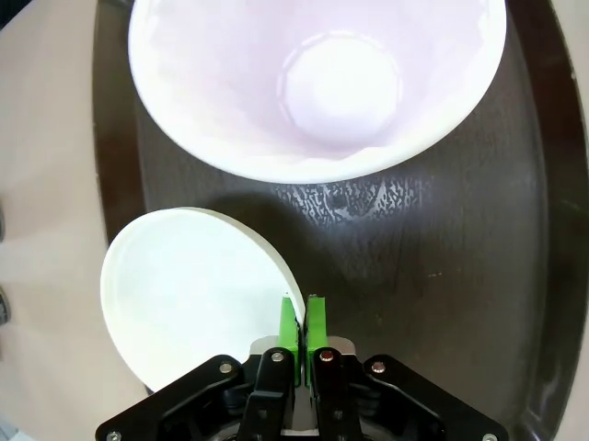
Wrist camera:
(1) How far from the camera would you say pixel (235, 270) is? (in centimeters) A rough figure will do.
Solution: Somewhere near 16cm.
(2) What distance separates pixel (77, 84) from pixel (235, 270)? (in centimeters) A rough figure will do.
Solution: Around 21cm, point to point.
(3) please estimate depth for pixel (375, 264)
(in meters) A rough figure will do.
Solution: 0.18m, roughly.
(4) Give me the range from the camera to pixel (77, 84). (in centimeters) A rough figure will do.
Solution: I'd say 21cm.
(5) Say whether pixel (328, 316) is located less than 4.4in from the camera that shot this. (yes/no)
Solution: No.
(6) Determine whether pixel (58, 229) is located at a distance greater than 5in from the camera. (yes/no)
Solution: Yes.
